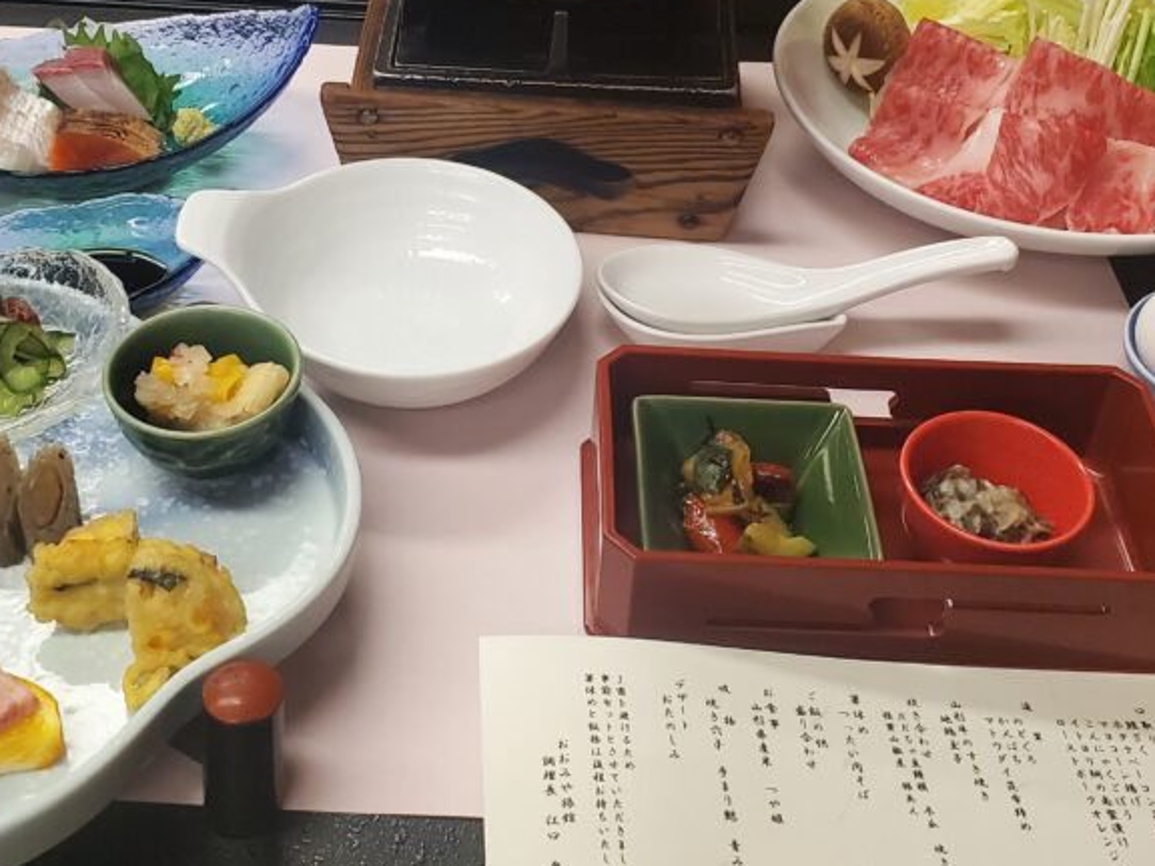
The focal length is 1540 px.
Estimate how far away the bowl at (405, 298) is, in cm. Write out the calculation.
Edges: (176, 242), (577, 242)
Real span parallel to the image plane ≈ 14.2 cm
Span in pixels = 577 − 176 = 401 px
Distance = focal length × real span / span in pixels = 1540 × 14.2 / 401 = 54.5 cm
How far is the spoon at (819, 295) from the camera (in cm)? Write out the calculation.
Edges: (596, 279), (1009, 270)
Real span parallel to the image plane ≈ 14.7 cm
Span in pixels = √((1009 − 596)² + (279 − 270)²) = 413 px
Distance = focal length × real span / span in pixels = 1540 × 14.7 / 413 = 54.8 cm
